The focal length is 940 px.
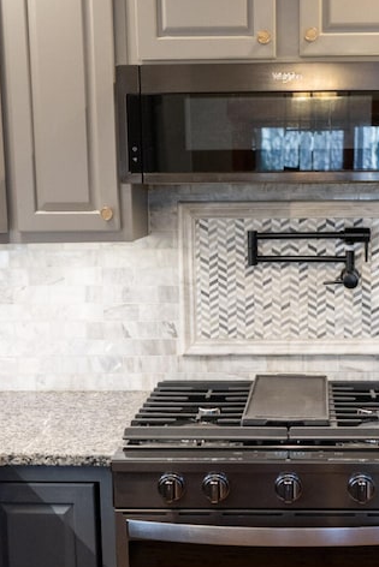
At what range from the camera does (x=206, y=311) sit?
2749mm

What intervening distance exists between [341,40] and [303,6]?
121 millimetres

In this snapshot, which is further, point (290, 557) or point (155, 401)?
point (155, 401)

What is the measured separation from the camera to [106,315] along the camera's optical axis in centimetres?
279

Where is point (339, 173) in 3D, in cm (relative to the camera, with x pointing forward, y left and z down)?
(227, -37, -27)

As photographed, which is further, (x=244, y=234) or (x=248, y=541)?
(x=244, y=234)

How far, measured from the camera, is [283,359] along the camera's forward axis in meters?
2.74

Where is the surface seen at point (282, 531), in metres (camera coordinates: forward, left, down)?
(2.07, -0.21, 0.56)

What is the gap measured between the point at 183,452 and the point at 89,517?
0.29 m

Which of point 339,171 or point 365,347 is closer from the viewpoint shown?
point 339,171

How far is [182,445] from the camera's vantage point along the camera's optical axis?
7.04 feet

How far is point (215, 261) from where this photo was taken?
273cm

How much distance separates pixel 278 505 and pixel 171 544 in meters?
0.27

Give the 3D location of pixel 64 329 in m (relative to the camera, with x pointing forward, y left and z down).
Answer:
(2.80, 0.37, 0.14)

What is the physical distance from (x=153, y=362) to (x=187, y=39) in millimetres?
943

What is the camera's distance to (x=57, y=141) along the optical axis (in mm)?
2443

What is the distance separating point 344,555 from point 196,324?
35.8 inches

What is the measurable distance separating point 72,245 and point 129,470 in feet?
2.85

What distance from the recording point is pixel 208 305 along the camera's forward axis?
9.01 ft

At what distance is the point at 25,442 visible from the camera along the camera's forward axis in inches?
89.2

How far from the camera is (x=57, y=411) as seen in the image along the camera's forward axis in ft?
8.47
